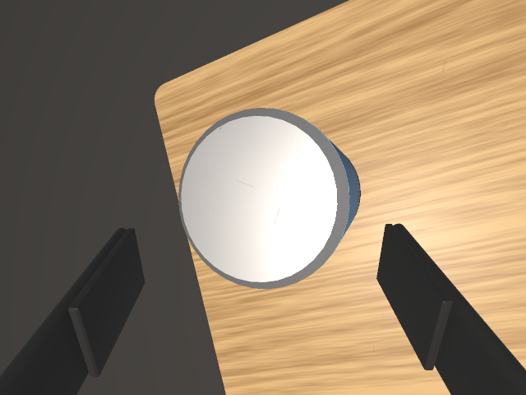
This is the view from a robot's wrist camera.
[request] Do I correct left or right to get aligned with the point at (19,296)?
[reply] Left
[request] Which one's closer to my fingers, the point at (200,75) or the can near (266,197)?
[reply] The can near (266,197)
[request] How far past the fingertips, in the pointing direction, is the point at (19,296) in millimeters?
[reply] 175 millimetres
